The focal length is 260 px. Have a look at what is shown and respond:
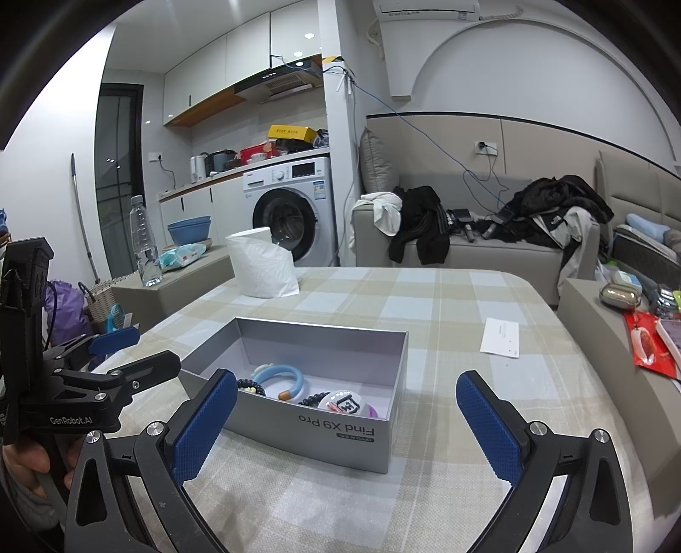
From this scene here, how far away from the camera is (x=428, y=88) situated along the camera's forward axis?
1.41 metres

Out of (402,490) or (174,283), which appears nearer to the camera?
(402,490)

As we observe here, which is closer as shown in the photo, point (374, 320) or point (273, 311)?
point (374, 320)

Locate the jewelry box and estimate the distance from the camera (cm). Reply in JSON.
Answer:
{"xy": [385, 430], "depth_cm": 13.0}

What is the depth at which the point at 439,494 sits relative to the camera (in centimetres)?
13.0

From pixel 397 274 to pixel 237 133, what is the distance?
2.32 m

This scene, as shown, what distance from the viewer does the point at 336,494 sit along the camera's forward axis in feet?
0.46

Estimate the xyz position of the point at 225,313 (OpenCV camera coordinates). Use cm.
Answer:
(-21.6, 3.2, 42.5)

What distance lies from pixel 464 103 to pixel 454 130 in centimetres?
25.8

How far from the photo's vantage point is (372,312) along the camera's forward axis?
0.39 meters

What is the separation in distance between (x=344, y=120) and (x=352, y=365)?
1.43m

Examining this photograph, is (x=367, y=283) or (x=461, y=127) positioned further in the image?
(x=461, y=127)

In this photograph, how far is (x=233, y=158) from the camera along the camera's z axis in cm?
169.4

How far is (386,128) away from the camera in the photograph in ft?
5.29

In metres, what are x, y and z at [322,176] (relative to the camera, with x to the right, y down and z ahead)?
(-0.148, -0.674, 1.369)

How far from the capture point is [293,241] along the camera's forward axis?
1.56 meters

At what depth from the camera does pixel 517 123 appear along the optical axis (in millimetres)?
1290

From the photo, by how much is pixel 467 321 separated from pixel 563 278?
1.11 metres
